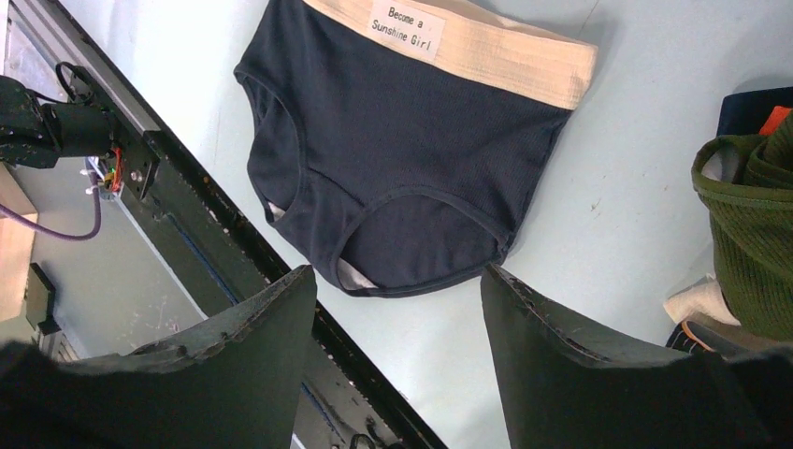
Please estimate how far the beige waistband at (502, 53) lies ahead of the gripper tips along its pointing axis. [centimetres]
roughly 17.0 centimeters
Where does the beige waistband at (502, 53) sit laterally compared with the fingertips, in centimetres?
6.7 centimeters right
